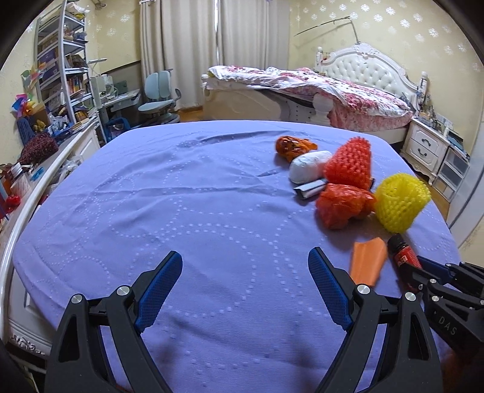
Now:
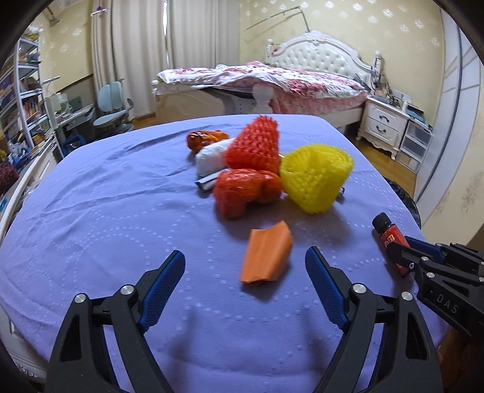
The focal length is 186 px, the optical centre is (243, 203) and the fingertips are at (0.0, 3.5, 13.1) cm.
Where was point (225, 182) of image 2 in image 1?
[338, 196]
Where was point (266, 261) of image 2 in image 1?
[369, 272]
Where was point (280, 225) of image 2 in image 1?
[377, 241]
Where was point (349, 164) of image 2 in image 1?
[428, 196]
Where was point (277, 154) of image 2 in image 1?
[370, 175]
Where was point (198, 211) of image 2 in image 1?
[300, 218]
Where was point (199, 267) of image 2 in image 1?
[308, 273]
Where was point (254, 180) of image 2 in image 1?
[361, 198]
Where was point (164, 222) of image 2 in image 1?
[266, 225]
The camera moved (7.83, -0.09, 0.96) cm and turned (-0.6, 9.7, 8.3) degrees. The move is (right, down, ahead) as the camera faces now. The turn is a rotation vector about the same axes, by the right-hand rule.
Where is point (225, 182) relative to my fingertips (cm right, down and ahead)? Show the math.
Same point in image 1: (338, 196)
Lens distortion: too large to triangulate
Depth by eye ≈ 17.0 cm
Right of the camera = (x - centre x) × depth / focal length = (225 - 243) × 17.0 / 186 = -1.6 cm
Down from the camera = (y - centre y) × depth / focal length = (182 - 203) × 17.0 / 186 = -1.9 cm
From the fingertips = (right, down, depth) - fingertips = (-1.6, -1.9, 17.0) - (0.0, 3.5, 13.1) = (-1.6, -5.4, 3.9) cm
Is that point where the fingertips would close? no
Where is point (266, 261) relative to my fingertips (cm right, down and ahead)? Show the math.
Same point in image 1: (369, 272)
Lens distortion: too large to triangulate
Depth by eye ≈ 13.4 cm
Right of the camera ≈ 1.8 cm
Down from the camera ≈ 4.4 cm
From the fingertips = (right, down, depth) - fingertips = (1.8, 4.4, 13.4) - (0.0, 3.5, 13.1) = (1.8, 0.9, 0.3) cm
Is that point where the fingertips would close? yes
